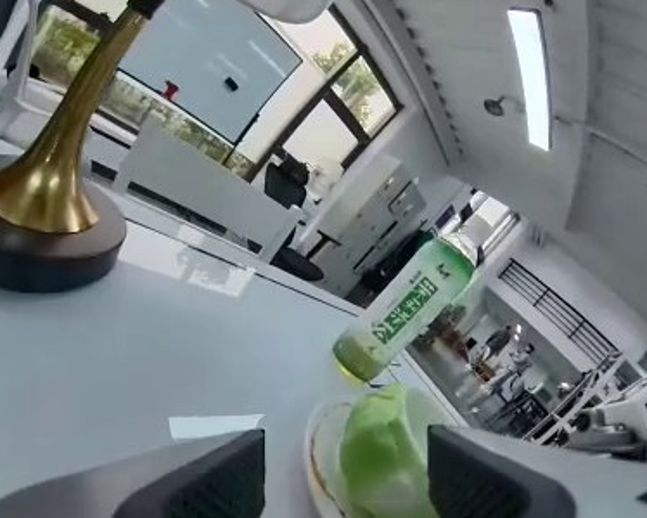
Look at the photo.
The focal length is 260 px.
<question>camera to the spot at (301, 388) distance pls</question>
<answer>195 millimeters</answer>
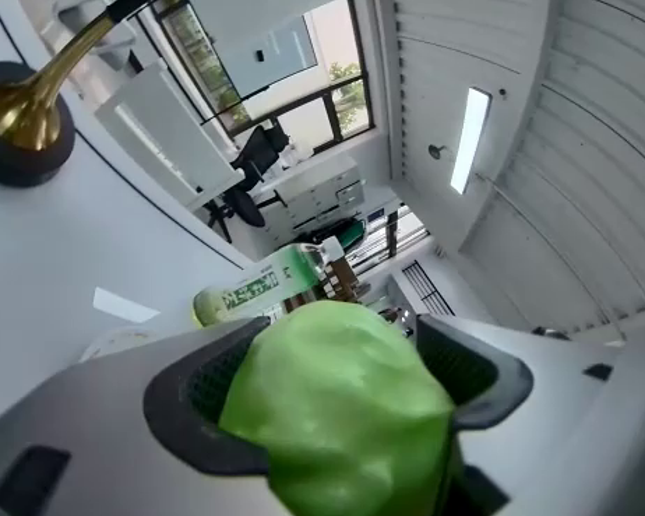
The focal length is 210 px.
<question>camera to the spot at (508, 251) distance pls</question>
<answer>2126 millimeters</answer>
